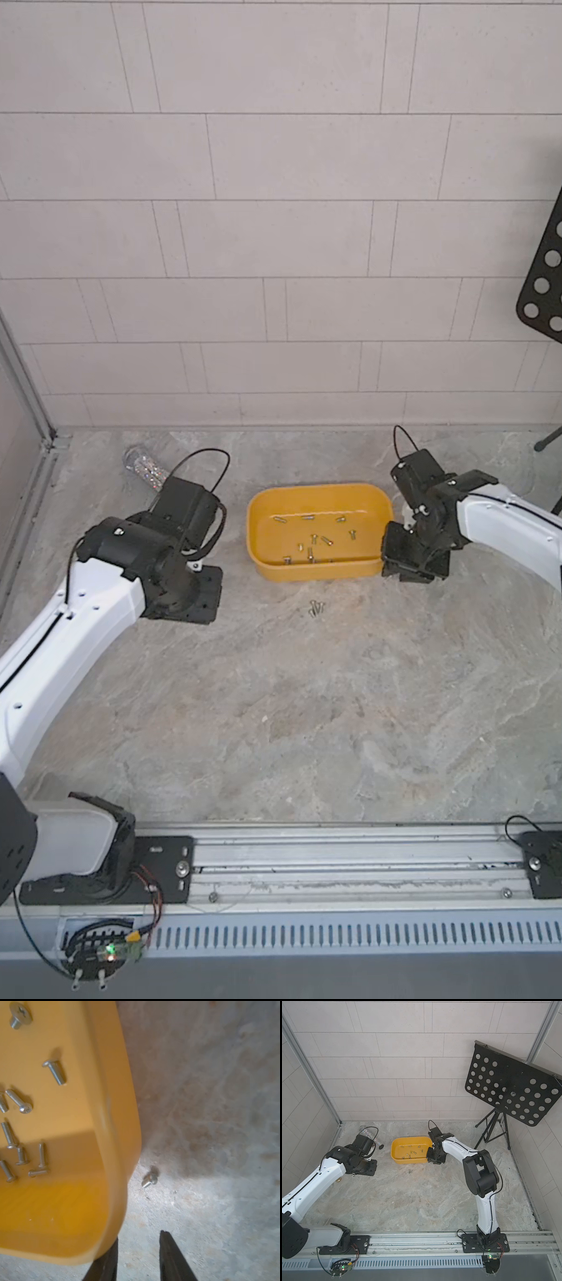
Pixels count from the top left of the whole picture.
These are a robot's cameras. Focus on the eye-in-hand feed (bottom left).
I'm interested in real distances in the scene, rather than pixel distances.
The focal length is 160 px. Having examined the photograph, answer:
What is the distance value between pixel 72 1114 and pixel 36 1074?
40 millimetres

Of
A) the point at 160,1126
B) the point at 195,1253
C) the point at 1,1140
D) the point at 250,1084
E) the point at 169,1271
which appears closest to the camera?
the point at 169,1271

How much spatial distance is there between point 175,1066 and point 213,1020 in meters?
0.03

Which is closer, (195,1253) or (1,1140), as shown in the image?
(195,1253)

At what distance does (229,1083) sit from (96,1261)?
110 millimetres

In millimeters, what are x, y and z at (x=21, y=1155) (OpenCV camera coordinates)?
(-120, 13, 159)

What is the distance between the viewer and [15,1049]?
0.409ft

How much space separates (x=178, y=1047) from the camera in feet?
0.31

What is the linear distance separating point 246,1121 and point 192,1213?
73 millimetres

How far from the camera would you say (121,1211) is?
69 mm

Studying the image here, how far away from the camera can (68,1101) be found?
0.12 metres

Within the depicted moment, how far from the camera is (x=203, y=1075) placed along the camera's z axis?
0.09 metres

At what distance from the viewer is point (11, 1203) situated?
0.472 ft

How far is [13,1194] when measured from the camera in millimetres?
157

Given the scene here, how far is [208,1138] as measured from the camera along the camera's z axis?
0.339ft

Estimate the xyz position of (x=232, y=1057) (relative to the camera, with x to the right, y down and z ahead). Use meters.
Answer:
(0.050, -0.042, 0.088)

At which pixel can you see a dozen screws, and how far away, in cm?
[7,1133], 15.4 cm

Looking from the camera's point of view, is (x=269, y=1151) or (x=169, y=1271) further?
(x=269, y=1151)
